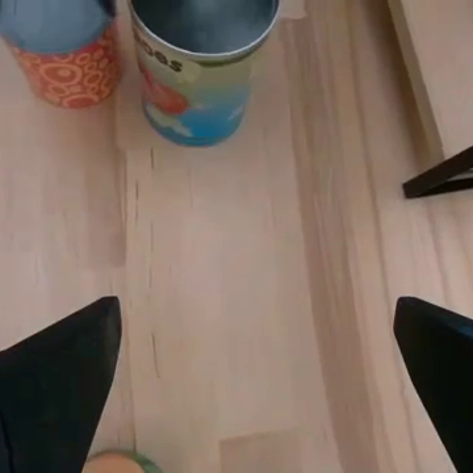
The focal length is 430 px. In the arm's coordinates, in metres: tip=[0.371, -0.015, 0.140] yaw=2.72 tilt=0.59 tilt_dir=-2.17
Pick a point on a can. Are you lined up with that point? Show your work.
Can: at (199, 37)
Going straight down, the gripper lands at: (213, 325)
Offset right in the image: about -0.016 m
Offset up in the image: about 0.120 m
Image right, in the arm's axes = (cos(yaw), sin(yaw)) = (cos(2.72), sin(2.72)) = (-0.912, 0.409)
Image up, in the arm's axes = (-sin(yaw), cos(yaw)) = (-0.409, -0.912)
Move = offset right * image right + offset up * image up = -0.016 * (-0.912, 0.409) + 0.120 * (-0.409, -0.912) = (-0.034, -0.116) m
Goal = tip + move = (0.371, -0.015) + (-0.034, -0.116) = (0.337, -0.131) m
Length of the move = sqrt((-0.034)^2 + (-0.116)^2) = 0.121 m
Lined up (within 0.02 m)? 0.121 >= 0.02, so no
